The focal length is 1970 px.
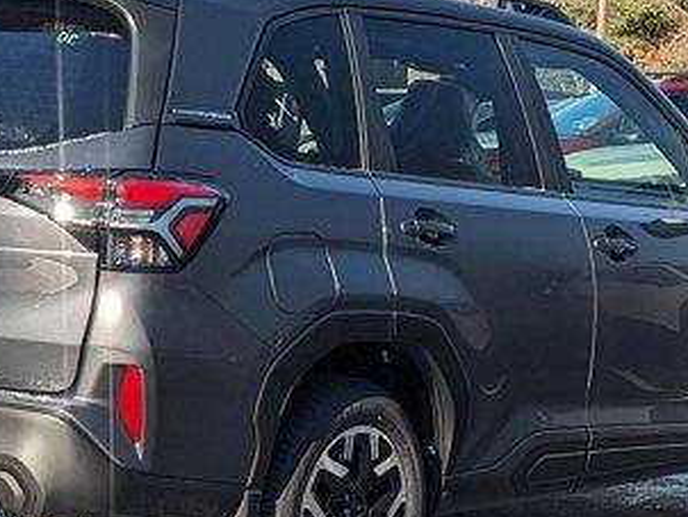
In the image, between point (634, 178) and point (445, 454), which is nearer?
point (445, 454)

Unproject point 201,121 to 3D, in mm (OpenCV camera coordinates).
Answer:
(-362, -347, 5005)

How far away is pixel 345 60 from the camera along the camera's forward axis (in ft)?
18.4

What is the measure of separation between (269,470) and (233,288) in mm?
561

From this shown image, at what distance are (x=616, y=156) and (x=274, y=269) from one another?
88.3 inches

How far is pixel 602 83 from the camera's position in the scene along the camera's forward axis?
272 inches

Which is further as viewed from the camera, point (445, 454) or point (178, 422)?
point (445, 454)

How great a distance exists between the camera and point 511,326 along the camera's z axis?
5903 mm

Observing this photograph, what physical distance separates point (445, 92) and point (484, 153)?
0.22m

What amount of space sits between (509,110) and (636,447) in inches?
48.9

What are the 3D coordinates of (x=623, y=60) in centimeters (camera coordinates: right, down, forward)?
(96, -68, 689)

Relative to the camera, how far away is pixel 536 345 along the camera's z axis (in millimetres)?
6026

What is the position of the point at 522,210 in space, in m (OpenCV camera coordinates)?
(0.54, -0.14, 6.03)

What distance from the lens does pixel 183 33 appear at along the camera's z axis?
5.10 m

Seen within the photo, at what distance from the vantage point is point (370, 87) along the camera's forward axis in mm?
5693

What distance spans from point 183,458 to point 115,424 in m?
0.22

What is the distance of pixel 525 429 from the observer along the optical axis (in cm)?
606

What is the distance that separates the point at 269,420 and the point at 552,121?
1.72 meters

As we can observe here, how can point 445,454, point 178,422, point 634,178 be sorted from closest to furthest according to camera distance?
1. point 178,422
2. point 445,454
3. point 634,178

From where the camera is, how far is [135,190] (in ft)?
15.8

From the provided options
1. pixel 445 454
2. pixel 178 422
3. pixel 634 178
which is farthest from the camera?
pixel 634 178

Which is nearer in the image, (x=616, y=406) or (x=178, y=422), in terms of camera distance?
(x=178, y=422)

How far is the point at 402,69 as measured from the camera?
5.89 meters
